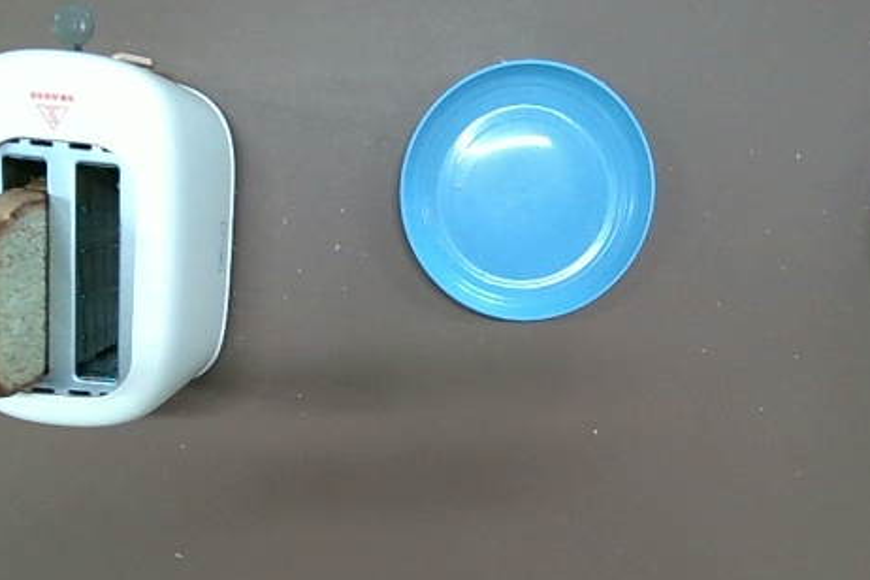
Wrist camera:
If the photo were flipped vertically, which side would the toaster be on, left or right?
left
For the toaster to be kept by the crop, which half of the frame should be trimmed off, left or right?
right
